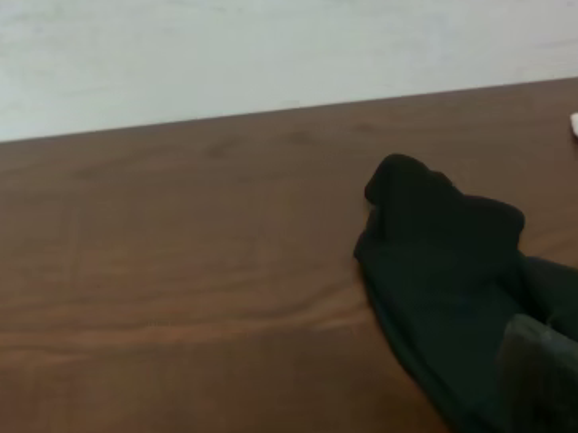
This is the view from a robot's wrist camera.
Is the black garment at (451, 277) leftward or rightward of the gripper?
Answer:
right
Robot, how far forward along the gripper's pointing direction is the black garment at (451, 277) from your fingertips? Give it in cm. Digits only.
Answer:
18.2
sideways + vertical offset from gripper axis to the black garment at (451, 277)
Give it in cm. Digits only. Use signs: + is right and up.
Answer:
(12.3, -11.8)
